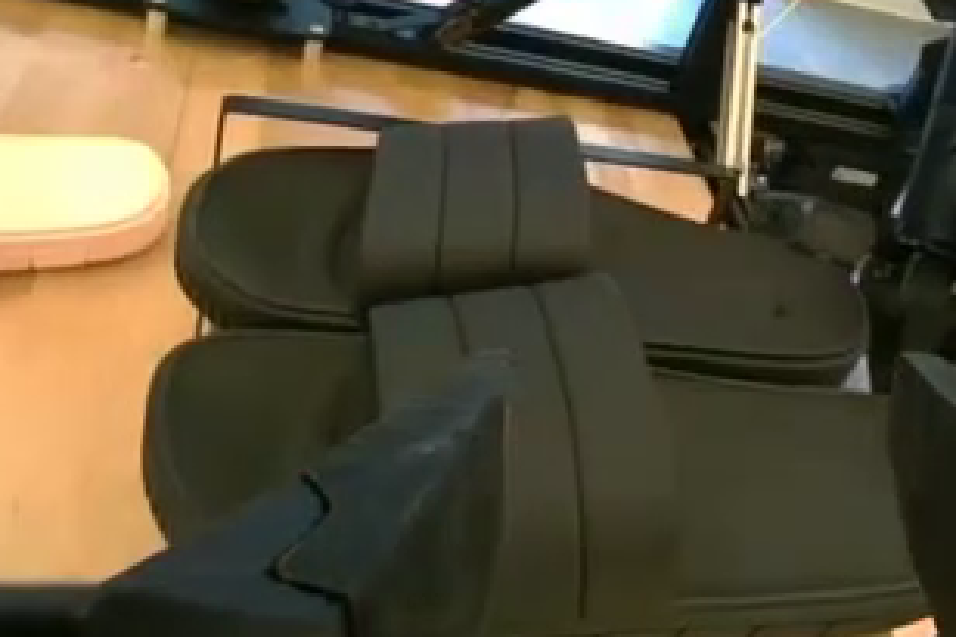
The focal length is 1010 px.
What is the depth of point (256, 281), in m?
0.292
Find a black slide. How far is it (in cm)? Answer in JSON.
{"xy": [324, 234], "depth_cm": 31.9}
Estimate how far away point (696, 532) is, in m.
0.271
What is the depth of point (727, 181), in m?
0.798
